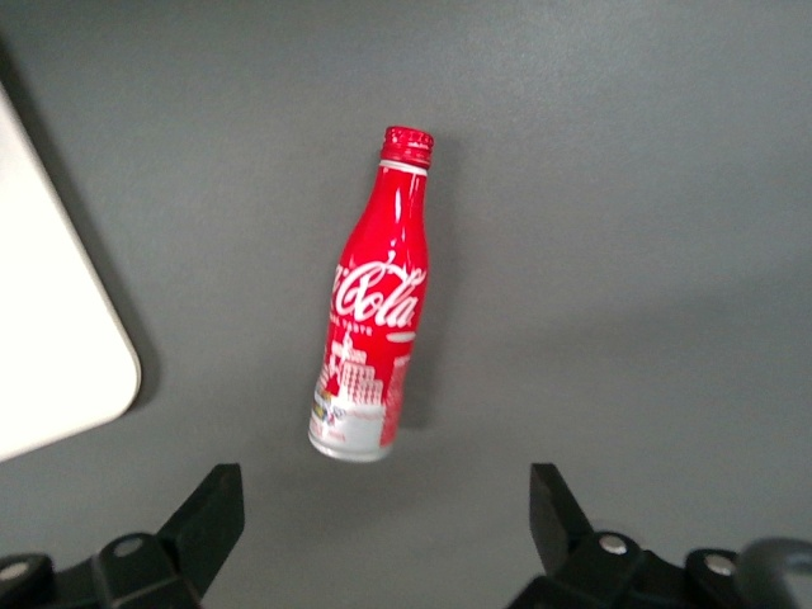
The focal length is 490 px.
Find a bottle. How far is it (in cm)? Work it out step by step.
Position in the image: (382, 273)
Opposite edges: (344, 460), (410, 129)
Span in the image = √((410 − 344)² + (460 − 129)²) = 338 px
True span ≈ 18.5 cm
Depth = focal length × true span / span in the image = 490 × 18.5 / 338 = 26.8 cm
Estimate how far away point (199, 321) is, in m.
0.314
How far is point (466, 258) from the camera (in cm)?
30.3
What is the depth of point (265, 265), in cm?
30.6
